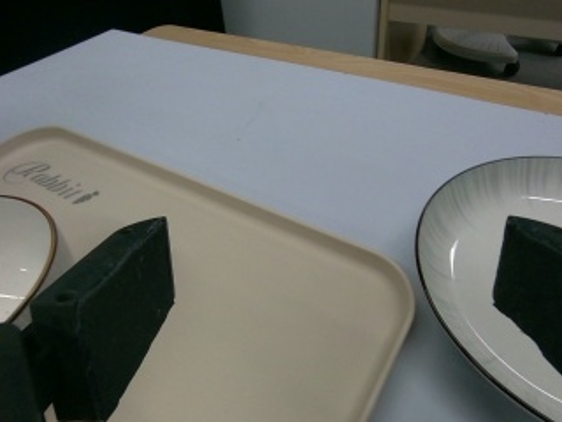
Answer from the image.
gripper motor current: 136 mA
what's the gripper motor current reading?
The gripper motor current is 136 mA.

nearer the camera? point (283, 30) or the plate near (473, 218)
plate near (473, 218)

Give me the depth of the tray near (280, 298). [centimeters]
21.4

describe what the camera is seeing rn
A wrist camera view of a white-topped table with a beige tray, a dark-rimmed plate on the right and part of a brown-rimmed white dish on the left, with dark gripper fingers in the foreground.

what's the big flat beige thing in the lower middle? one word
Tray

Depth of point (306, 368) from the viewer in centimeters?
18.5

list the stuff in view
A beige tray, a dark-rimmed plate, part of a white dish with a brown rim, a white tabletop with a wooden edge, and two dark gripper fingers.

